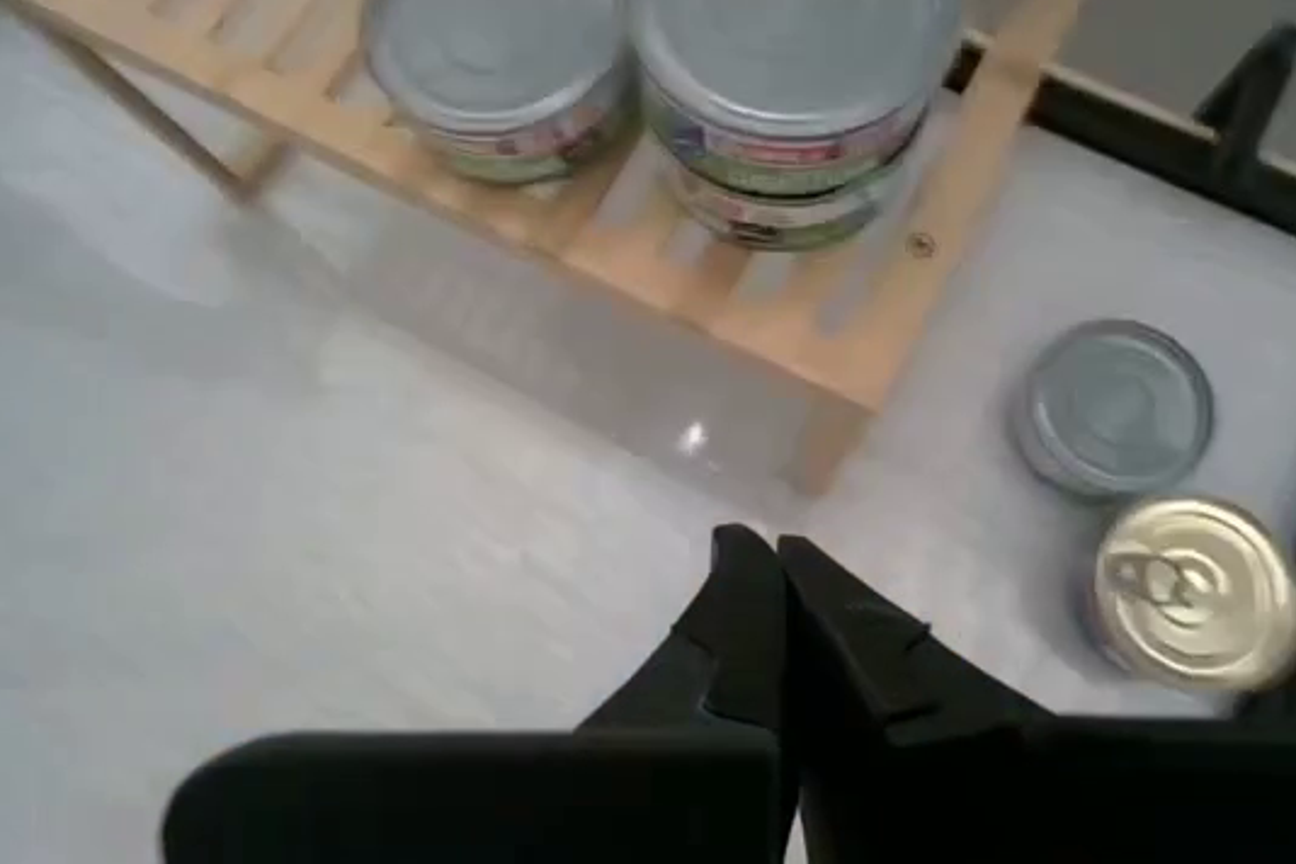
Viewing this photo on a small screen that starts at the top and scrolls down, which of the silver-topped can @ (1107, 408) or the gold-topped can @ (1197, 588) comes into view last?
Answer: the gold-topped can
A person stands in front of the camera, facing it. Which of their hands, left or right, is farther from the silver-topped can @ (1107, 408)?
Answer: right
